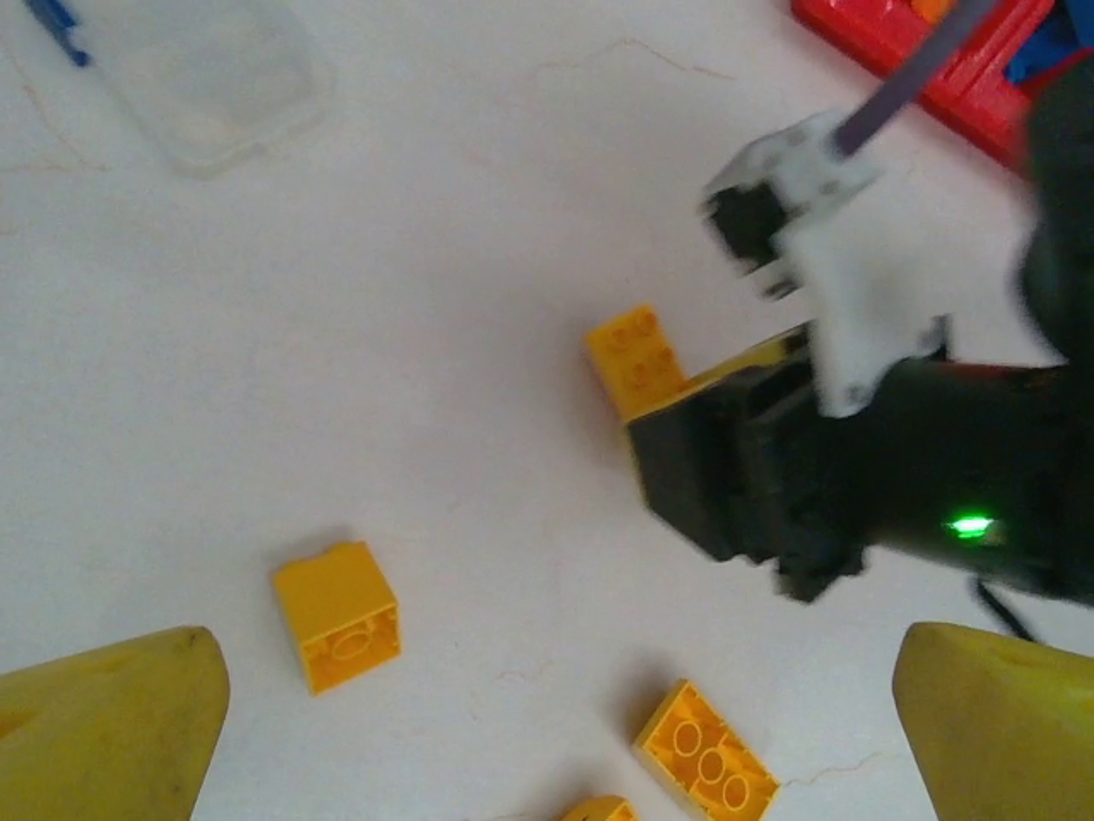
Q: Sweeping across the image from its left edge, which of the yellow studded plastic brick at pixel (631, 358) or the loose yellow cube at pixel (337, 618) would the gripper draw level with first?
A: The loose yellow cube
Q: If the box drawn around the yellow studded plastic brick at pixel (631, 358) is expanded until it covers the loose yellow cube at pixel (337, 618) too, which vertical edge of the box stays where it was, the right or left one?
A: Right
